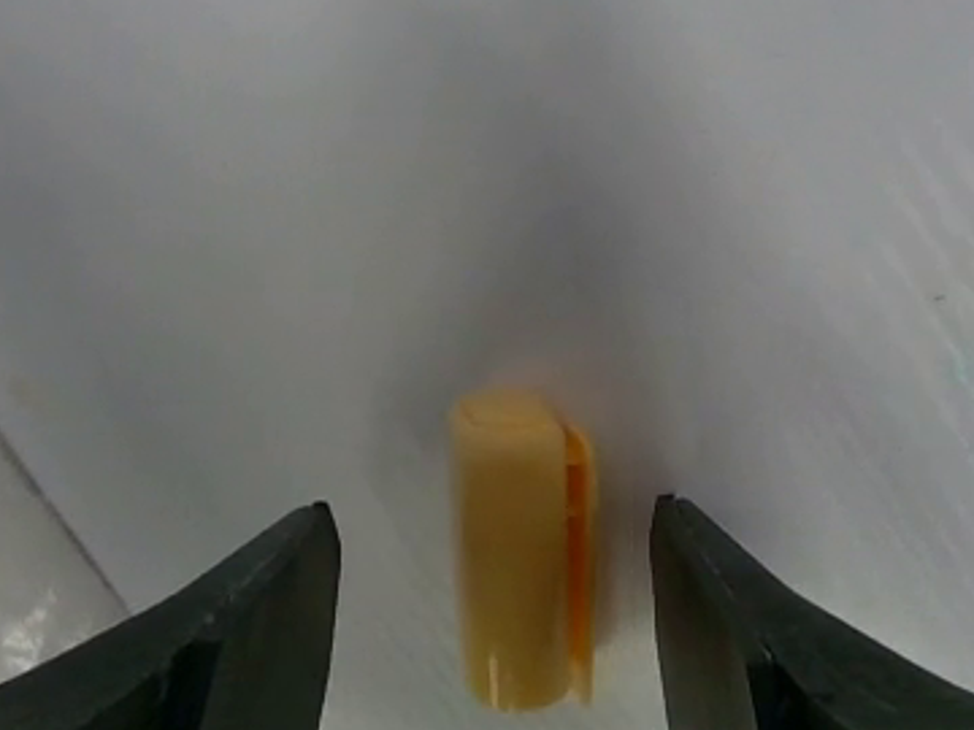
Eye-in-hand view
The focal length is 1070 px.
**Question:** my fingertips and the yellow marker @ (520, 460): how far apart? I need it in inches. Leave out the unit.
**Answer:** 0.6

